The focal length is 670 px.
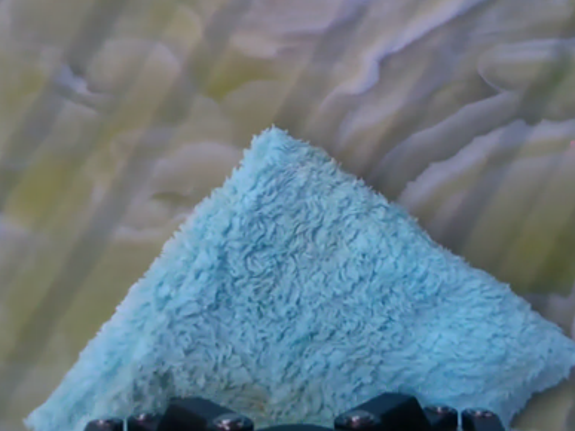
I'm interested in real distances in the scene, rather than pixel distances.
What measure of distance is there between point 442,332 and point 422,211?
4.8 cm

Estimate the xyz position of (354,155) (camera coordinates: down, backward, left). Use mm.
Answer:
(-23, -259, -26)

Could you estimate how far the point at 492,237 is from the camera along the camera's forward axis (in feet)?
0.86

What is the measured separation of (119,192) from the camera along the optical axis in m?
0.26

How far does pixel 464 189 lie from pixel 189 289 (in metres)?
0.11

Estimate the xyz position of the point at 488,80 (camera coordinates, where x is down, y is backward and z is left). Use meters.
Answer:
(-0.053, -0.261, -0.078)

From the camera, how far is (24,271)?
25.4cm

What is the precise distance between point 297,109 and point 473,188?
0.07m

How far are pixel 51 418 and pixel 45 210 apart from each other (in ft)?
0.25

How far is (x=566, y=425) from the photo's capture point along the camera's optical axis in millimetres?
262

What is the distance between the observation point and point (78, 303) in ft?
0.84

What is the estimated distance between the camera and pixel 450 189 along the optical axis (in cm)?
26.0

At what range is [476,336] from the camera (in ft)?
0.78

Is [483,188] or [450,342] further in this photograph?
[483,188]

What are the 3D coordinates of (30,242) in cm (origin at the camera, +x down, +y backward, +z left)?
(1.0, -25.4, 9.6)

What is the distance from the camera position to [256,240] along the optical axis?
238 mm

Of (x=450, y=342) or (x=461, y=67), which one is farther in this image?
(x=461, y=67)

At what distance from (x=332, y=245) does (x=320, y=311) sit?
24 mm

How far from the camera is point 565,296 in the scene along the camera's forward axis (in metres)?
0.26

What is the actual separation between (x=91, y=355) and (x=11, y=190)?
6.8cm

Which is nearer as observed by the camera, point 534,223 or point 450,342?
point 450,342
